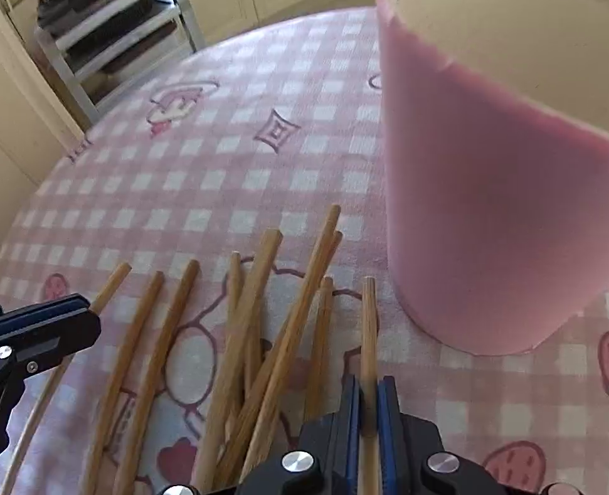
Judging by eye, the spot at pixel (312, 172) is 18.1 centimeters from the camera.
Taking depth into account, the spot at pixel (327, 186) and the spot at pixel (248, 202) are 3.7 centimeters apart.
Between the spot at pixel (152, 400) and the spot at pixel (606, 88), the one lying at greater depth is the spot at pixel (152, 400).
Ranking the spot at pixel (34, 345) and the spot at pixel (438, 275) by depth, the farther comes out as the spot at pixel (34, 345).
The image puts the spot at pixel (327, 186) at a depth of 17.5 centimeters.
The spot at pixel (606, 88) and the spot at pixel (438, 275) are 7.1 centimeters apart.
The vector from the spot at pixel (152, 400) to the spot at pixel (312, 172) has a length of 12.3 centimeters.
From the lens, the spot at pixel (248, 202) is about 17.9 centimeters away.
